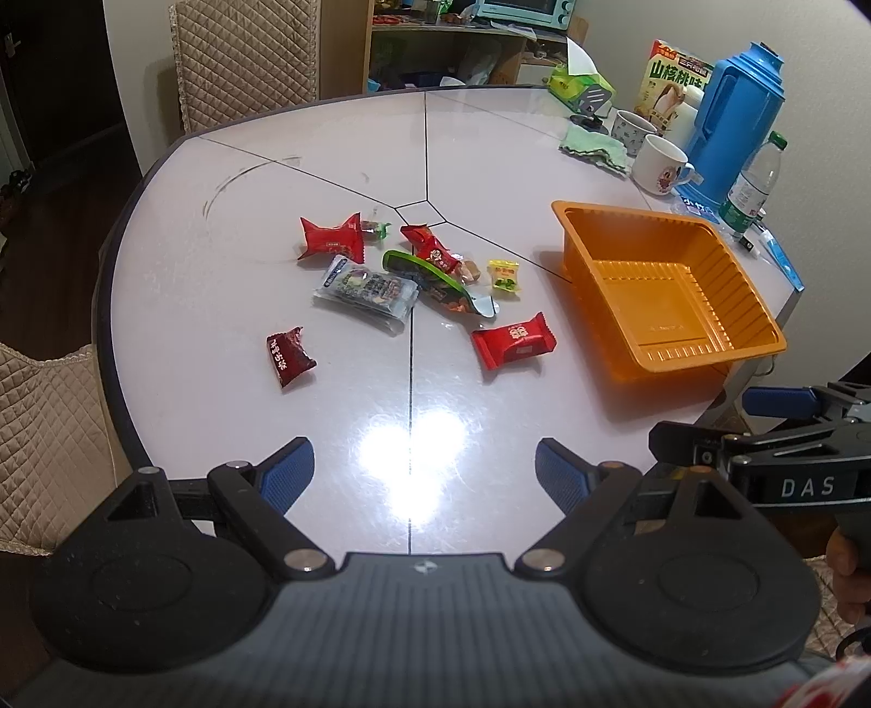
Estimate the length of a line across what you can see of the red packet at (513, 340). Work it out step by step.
Actual size ≈ 6.7 cm
Endpoints: (477, 353), (549, 329)
Size in the image = √((549 − 477)² + (353 − 329)²) = 76 px
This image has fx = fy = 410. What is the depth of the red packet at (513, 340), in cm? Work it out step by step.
Depth = focal length × actual size / size in the image = 410 × 6.7 / 76 = 36.1 cm
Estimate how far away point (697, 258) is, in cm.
46.1
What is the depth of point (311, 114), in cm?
58.3
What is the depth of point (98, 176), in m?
1.56
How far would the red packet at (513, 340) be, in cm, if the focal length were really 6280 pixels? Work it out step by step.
Depth = focal length × actual size / size in the image = 6280 × 6.7 / 76 = 553.6 cm
